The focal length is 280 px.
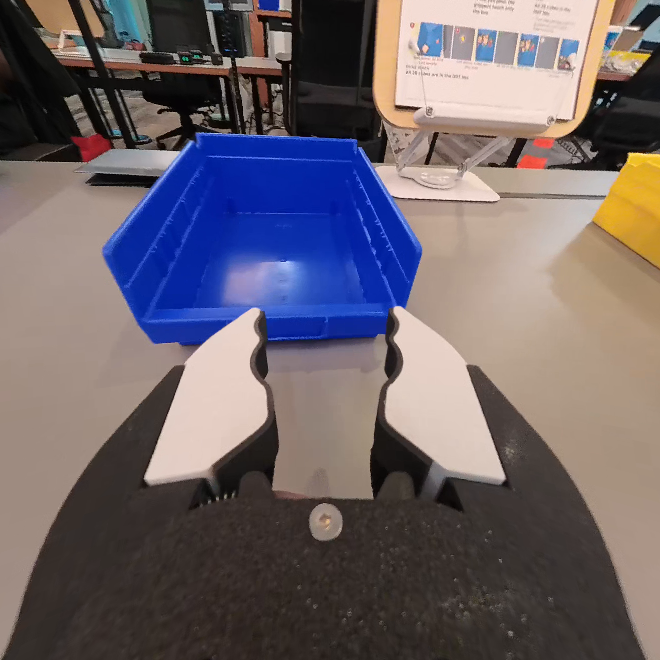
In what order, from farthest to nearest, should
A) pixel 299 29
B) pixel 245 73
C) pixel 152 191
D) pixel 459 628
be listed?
pixel 245 73
pixel 299 29
pixel 152 191
pixel 459 628

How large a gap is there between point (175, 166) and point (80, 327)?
18.1 centimetres

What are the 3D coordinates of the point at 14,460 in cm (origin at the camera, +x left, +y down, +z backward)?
(20.8, 8.6, -18.2)

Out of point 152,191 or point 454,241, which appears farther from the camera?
point 454,241

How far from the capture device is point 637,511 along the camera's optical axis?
0.18 metres

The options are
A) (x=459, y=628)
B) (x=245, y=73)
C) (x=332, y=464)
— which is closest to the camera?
(x=459, y=628)

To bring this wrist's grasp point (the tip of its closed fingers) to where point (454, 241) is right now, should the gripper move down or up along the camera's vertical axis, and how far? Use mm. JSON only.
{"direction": "up", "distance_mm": 123}

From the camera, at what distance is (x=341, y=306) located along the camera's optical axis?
0.750 feet

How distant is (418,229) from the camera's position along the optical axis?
0.43m

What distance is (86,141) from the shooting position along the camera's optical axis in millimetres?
1768

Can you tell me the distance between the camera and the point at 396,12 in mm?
370

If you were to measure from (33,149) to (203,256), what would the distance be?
0.91 meters

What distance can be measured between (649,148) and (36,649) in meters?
3.55

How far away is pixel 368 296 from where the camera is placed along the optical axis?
0.982ft

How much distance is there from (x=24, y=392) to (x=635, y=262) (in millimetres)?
727

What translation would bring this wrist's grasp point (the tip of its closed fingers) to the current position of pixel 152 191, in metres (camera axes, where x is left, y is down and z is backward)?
(0.149, -0.108, -0.091)

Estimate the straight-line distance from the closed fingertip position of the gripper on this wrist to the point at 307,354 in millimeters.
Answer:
119

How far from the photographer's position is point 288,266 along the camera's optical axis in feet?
1.13

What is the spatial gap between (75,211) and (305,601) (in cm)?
56.1

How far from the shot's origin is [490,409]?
7.5cm

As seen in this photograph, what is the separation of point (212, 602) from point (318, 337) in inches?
8.01

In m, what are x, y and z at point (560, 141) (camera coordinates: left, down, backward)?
(-2.956, -2.414, -3.546)

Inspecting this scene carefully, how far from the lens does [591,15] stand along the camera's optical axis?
0.40 metres

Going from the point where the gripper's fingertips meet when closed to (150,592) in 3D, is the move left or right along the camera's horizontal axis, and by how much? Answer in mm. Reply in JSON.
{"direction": "left", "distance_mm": 25}

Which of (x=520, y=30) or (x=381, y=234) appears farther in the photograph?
(x=520, y=30)

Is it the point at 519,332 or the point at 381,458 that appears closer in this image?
the point at 381,458

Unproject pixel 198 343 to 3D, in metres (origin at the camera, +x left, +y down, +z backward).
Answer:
(0.121, 0.013, -0.255)
